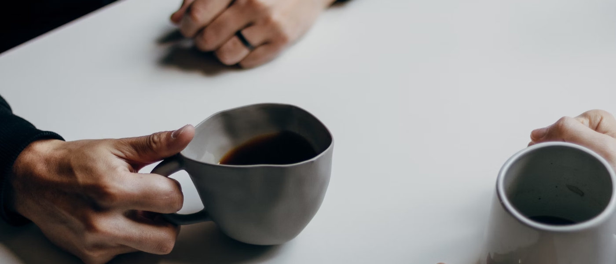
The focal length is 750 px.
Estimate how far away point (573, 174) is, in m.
0.470
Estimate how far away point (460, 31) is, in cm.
73.2
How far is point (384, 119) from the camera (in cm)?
64.0
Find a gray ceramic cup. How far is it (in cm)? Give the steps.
Pixel: (254, 186)
Endpoints: (153, 172), (329, 172)
Apparent span = 329 - 153 = 176 px
Actual span ~ 12.0 cm
Depth = focal length * actual span / apparent span = 750 * 12.0 / 176 = 51.1 cm
